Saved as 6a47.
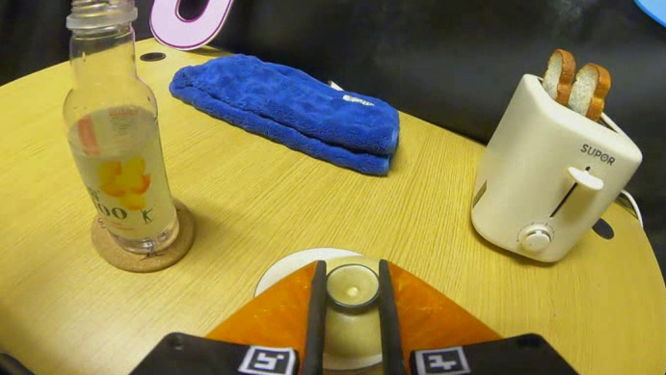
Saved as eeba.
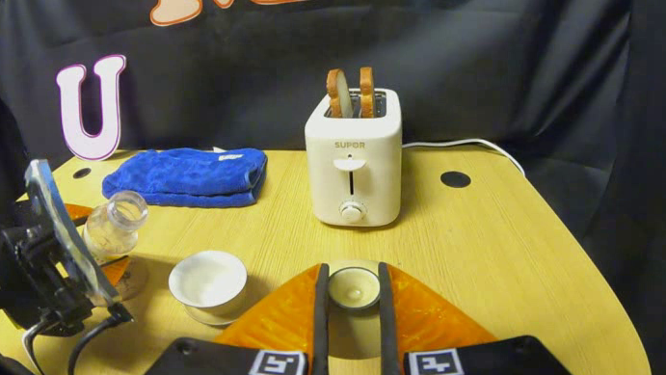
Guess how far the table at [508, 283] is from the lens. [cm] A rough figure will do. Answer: about 31 cm
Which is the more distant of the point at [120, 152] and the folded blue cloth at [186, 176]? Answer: the point at [120, 152]
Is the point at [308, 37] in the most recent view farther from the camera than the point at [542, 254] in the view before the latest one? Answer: yep
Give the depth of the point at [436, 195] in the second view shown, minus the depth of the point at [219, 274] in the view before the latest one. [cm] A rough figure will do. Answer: 28 cm
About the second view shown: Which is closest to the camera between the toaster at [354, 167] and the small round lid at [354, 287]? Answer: the small round lid
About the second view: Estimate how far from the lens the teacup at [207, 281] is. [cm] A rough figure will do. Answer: about 31 cm
